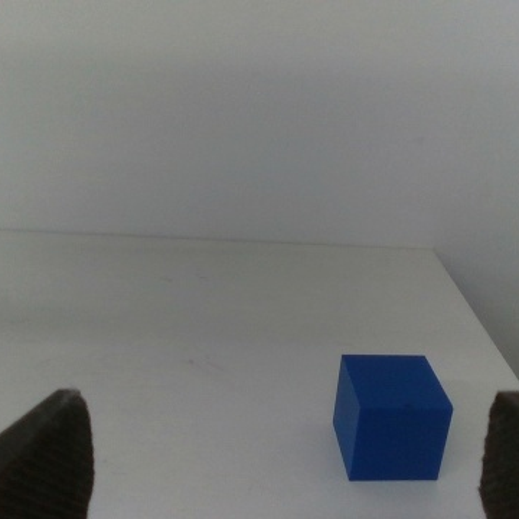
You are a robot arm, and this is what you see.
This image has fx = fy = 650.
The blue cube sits 22.8 centimeters from the gripper's fingertips.
